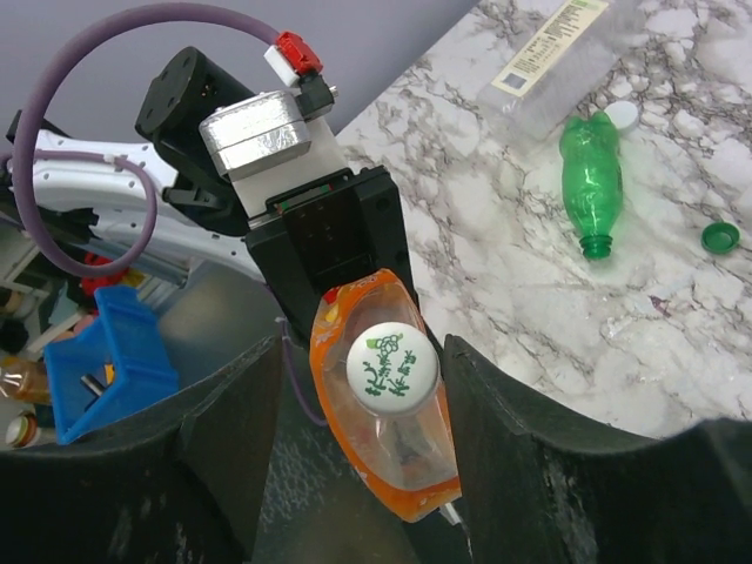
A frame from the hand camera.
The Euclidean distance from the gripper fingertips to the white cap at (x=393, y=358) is 1.2 centimetres.
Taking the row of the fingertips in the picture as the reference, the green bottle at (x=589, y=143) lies above it.
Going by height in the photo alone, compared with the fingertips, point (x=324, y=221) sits higher.
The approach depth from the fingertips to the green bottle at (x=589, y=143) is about 34.8 centimetres.
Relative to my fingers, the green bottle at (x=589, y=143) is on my right.
